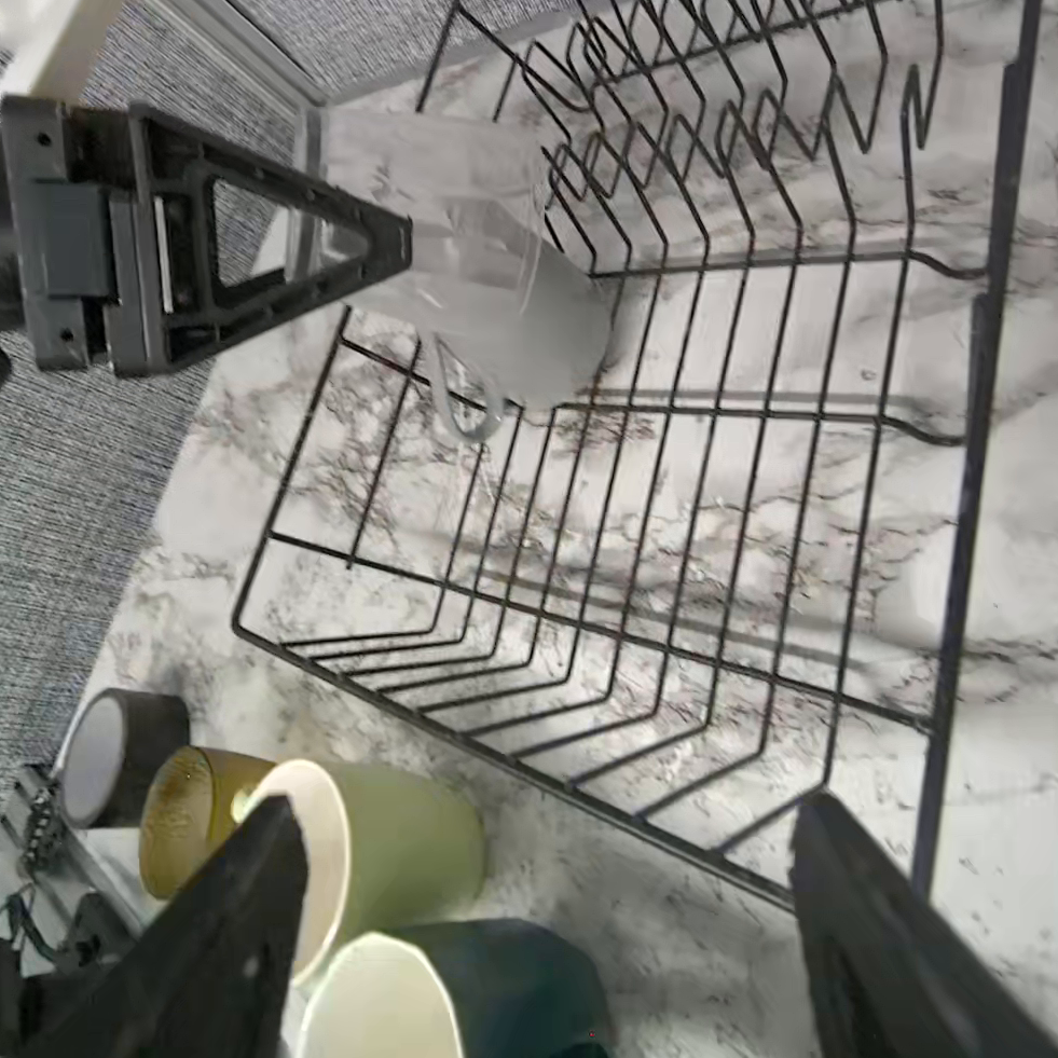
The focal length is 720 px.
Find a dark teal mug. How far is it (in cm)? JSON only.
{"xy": [452, 1011], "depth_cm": 24.4}
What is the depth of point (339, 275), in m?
0.21
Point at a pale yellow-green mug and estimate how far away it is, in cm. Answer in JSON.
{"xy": [394, 836], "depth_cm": 33.1}
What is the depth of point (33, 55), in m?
0.19
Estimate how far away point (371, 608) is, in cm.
50.7
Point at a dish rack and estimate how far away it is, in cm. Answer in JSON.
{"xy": [623, 598], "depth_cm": 38.6}
